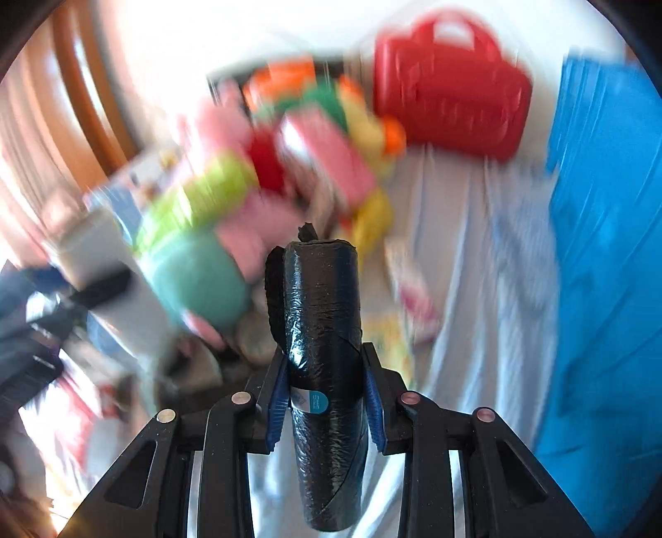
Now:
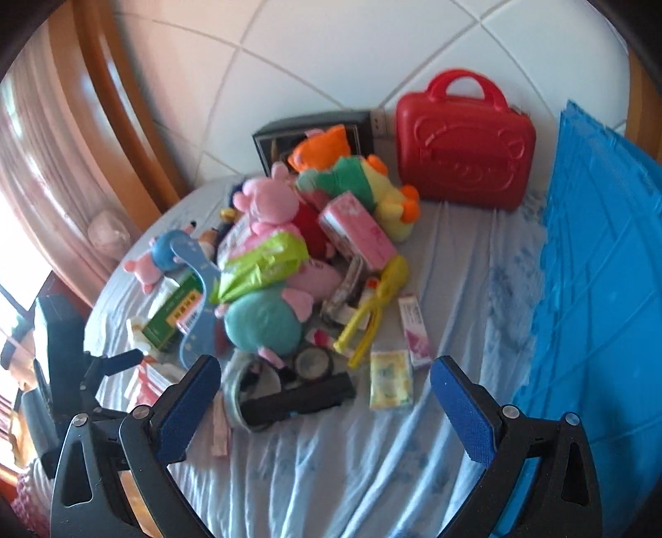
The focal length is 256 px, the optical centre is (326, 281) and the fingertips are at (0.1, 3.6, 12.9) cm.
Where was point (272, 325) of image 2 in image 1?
[206, 284]
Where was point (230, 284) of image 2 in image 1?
[155, 231]
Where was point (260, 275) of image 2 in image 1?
[191, 214]
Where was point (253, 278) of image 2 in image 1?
[181, 218]
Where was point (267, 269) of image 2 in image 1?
[200, 204]
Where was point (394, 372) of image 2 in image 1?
[387, 346]
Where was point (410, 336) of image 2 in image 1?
[405, 297]
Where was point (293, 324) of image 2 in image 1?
[236, 280]
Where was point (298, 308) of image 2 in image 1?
[242, 260]
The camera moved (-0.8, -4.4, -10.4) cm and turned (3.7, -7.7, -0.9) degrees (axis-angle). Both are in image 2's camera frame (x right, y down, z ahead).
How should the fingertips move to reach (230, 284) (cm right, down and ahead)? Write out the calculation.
Match in image 1: (155, 231)
Lens distortion: too large to triangulate
Depth by eye ≈ 34.1 cm
Right of the camera ≈ -13.5 cm
Down from the camera ≈ 0.5 cm
Offset = (right, down, depth) - fingertips = (-13.5, 0.5, 34.1) - (0.1, 3.6, 12.9) = (-13.6, -3.1, 21.2) cm
Between the fingers? no
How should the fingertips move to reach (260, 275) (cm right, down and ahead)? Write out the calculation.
Match in image 1: (191, 214)
Lens distortion: too large to triangulate
Depth by eye ≈ 31.6 cm
Right of the camera ≈ -8.3 cm
Down from the camera ≈ -0.7 cm
Offset = (right, down, depth) - fingertips = (-8.3, -0.7, 31.6) - (0.1, 3.6, 12.9) = (-8.4, -4.3, 18.7) cm
Between the fingers? no
